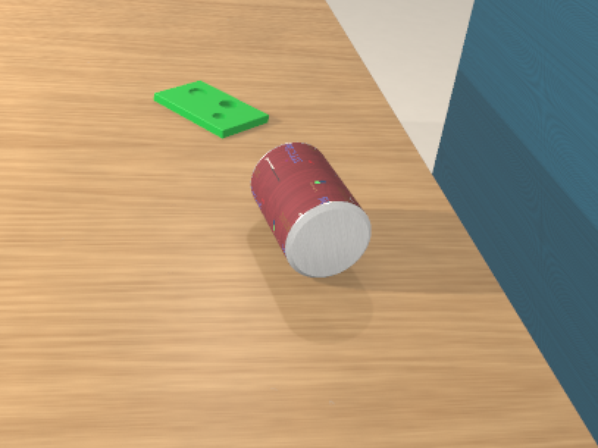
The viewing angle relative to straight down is 58 deg.
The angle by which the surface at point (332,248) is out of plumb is 0 deg.
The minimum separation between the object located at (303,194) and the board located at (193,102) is 15.0 centimetres.
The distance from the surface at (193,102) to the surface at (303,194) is 31.5 centimetres.
